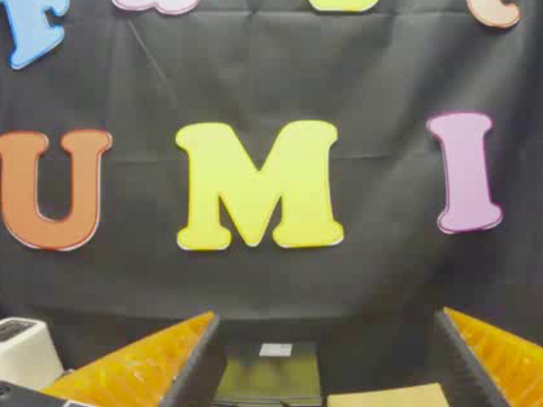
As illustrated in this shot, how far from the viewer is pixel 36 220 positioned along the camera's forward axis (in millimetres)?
872

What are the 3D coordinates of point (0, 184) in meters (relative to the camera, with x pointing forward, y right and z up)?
(0.874, -0.688, 0.029)

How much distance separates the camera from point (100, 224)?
2.866 ft

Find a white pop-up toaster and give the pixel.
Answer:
(12,352)

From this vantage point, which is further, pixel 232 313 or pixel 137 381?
pixel 232 313

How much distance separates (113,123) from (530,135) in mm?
969

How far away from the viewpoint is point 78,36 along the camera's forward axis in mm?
887

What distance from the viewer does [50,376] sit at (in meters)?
0.717

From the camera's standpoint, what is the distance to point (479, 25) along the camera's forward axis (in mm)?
833

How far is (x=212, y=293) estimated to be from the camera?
86.4cm

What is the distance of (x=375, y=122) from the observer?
2.825 ft

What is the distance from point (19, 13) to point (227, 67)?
0.676 metres

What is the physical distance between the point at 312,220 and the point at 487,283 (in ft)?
1.406

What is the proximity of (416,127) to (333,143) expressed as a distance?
0.188m

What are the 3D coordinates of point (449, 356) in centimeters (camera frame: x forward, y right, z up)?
(11.9, 5.6, -6.0)

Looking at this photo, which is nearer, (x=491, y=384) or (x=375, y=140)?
(x=491, y=384)

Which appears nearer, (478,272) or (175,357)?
(175,357)

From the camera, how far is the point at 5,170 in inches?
34.47
